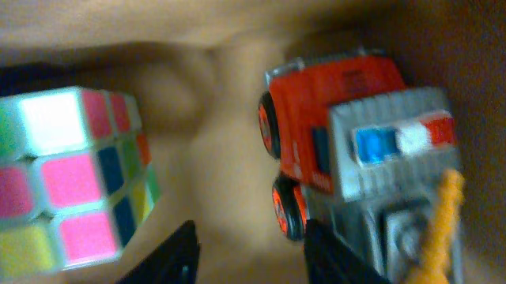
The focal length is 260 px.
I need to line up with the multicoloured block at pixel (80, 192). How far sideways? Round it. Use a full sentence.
To be in line with the multicoloured block at pixel (80, 192), the fingertips should slide 0.05 m left.
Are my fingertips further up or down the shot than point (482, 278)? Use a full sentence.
The fingertips are further up in the shot.
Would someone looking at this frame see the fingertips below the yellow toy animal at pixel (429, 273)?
No.
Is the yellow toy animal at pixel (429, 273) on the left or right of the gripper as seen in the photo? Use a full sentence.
The lateral correction needed for the yellow toy animal at pixel (429, 273) is to the right.
